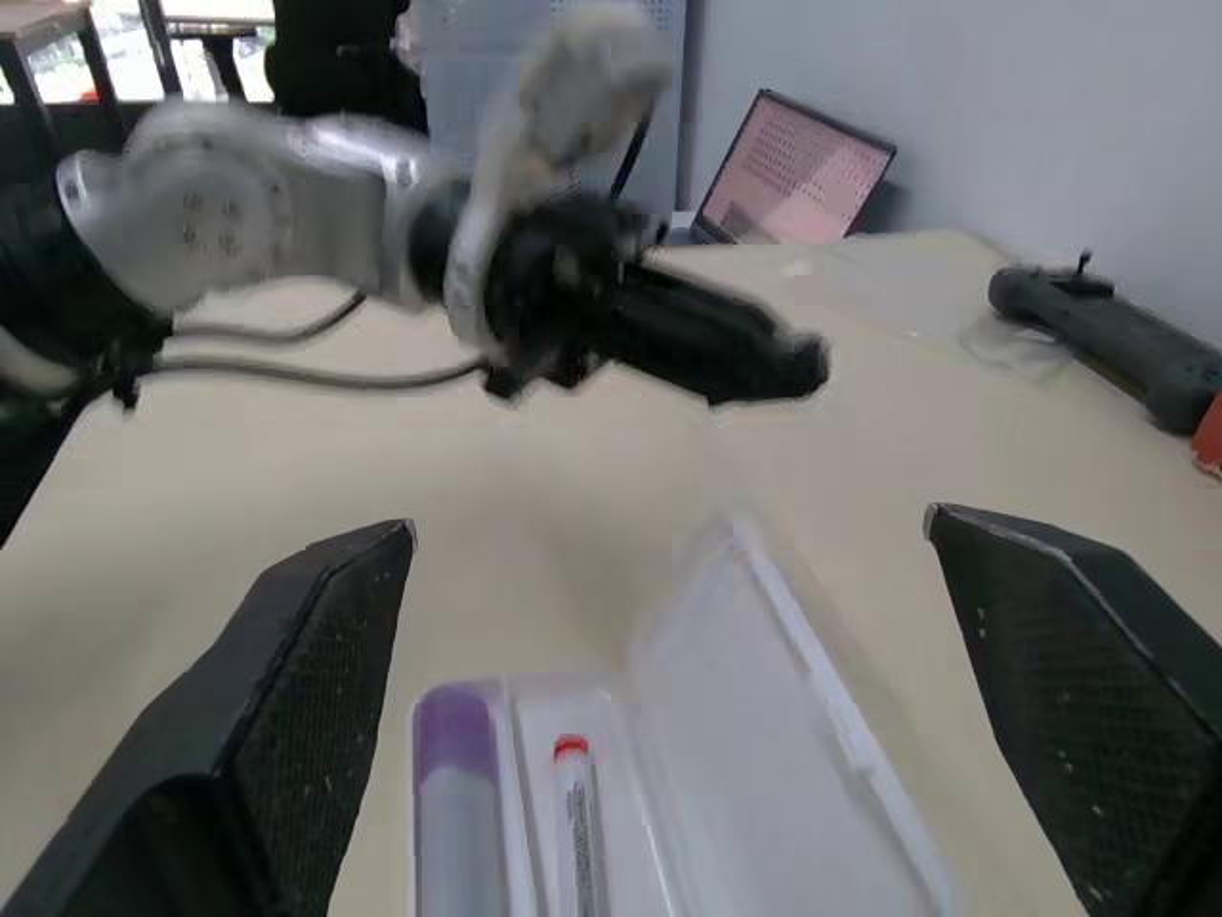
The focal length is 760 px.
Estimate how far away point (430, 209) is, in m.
0.253
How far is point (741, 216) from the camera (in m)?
1.106
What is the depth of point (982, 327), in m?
0.638
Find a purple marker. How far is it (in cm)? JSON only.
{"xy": [461, 879], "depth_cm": 25.1}
